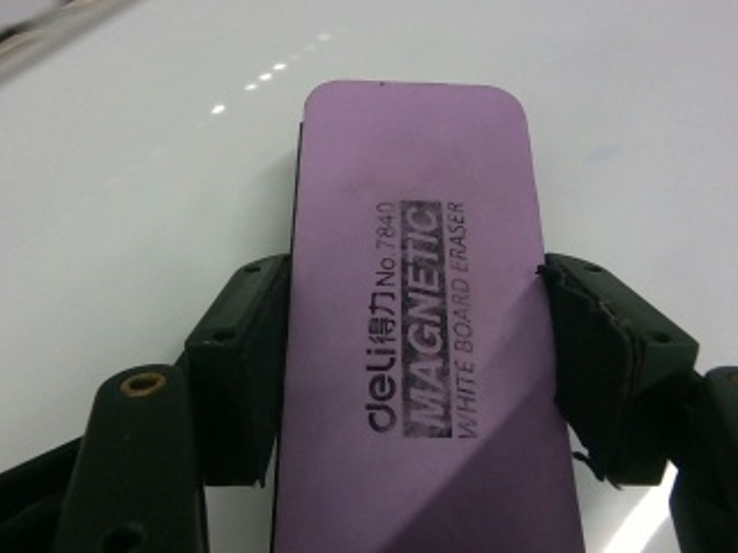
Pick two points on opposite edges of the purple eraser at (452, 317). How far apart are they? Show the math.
Real size ~ 4.4 cm
Edge pixels: (291, 317), (547, 317)
Apparent size = 547 - 291 = 256 px
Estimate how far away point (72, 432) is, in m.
0.117
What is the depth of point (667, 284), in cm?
12.6
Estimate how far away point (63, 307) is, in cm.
12.8
